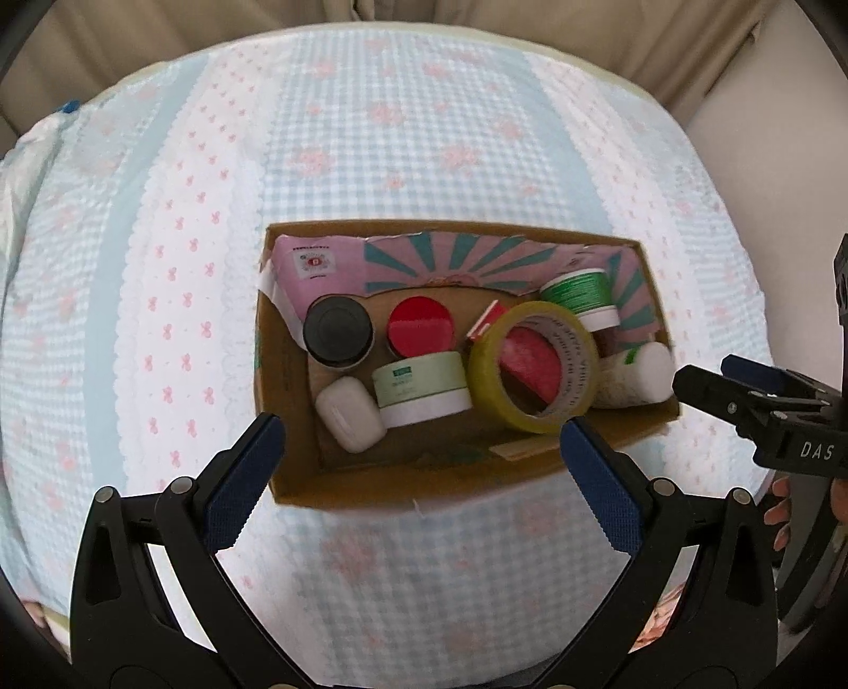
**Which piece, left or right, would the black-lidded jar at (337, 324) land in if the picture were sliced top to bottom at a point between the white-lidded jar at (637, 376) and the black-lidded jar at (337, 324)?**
left

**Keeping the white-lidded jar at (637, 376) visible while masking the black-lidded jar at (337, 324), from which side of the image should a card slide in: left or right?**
left

